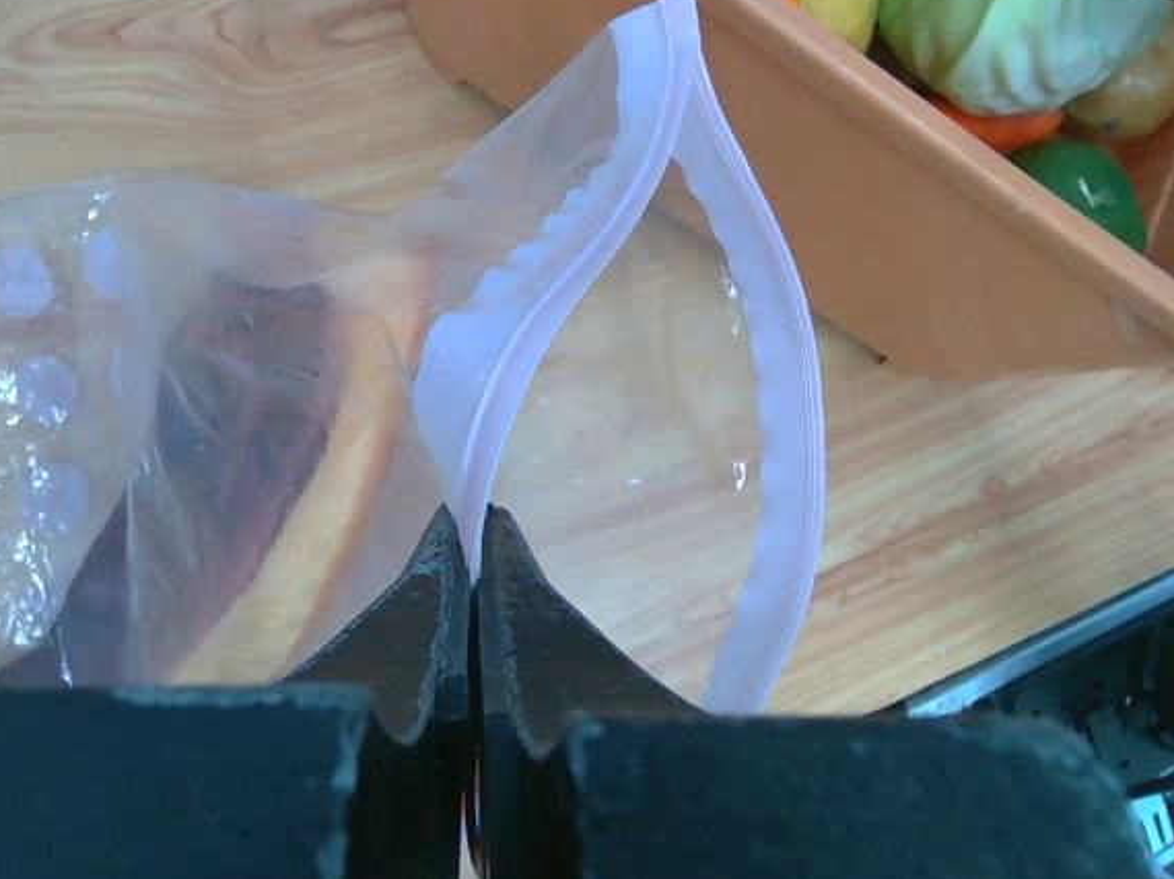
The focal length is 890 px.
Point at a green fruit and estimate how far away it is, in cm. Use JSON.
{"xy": [1076, 167], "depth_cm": 36.8}
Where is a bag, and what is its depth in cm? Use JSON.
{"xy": [202, 373], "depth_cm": 31.4}
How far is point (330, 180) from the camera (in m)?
0.367
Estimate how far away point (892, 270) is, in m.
0.322
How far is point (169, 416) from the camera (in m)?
0.313
